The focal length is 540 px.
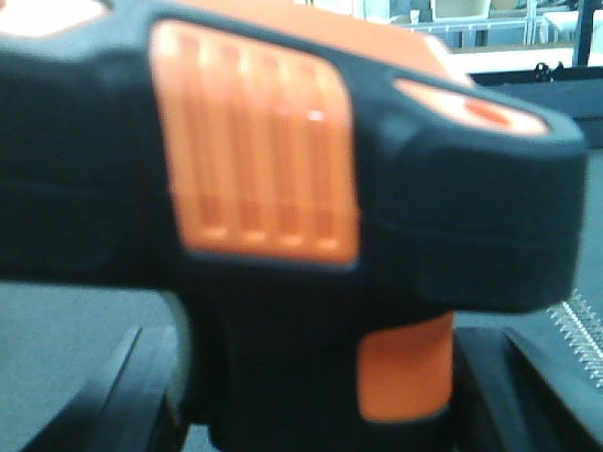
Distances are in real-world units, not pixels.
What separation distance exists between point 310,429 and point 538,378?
35mm

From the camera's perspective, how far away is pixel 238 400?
7.8 centimetres

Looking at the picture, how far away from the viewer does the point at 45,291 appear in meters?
0.437

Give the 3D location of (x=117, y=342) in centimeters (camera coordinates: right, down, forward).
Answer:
(-12.2, 7.7, 36.7)

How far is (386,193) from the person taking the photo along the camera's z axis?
0.057 meters

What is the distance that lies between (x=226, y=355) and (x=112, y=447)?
0.020m

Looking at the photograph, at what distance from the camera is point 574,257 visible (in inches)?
2.60

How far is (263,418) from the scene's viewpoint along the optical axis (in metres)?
0.079

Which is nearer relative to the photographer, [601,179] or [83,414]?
[83,414]

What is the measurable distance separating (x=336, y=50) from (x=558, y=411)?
0.057m

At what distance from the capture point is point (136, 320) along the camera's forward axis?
1.274ft

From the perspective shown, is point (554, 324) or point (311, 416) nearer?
point (311, 416)

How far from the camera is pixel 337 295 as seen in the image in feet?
0.209

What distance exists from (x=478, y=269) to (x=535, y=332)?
31.3 centimetres

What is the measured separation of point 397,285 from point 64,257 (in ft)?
0.114

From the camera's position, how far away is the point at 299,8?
7.0 cm

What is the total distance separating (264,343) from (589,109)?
0.732m

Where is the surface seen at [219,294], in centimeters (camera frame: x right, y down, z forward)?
(-0.9, 0.8, 6.2)

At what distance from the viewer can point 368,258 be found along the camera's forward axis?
61mm

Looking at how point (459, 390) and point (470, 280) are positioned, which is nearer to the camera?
point (470, 280)

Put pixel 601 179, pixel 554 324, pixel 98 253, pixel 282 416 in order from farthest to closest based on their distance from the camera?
1. pixel 601 179
2. pixel 554 324
3. pixel 282 416
4. pixel 98 253

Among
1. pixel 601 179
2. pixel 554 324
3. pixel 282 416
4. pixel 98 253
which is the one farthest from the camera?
pixel 601 179

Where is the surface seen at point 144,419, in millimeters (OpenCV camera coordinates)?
(-23, 28, 80)
